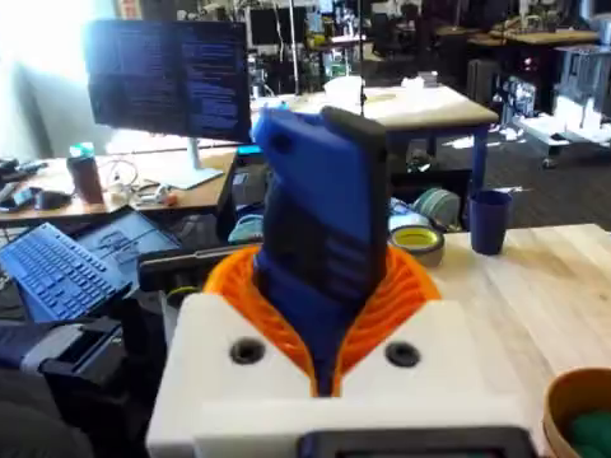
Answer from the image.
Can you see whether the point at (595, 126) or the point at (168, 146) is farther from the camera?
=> It would be the point at (595, 126).
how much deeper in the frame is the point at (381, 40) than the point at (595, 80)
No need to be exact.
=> It's 1.0 m farther away.
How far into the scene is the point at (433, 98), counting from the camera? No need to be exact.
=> Close to 2.7 m.
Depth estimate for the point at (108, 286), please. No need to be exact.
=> I'd say 0.7 m.
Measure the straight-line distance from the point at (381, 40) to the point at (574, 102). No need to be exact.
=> roughly 2.0 m
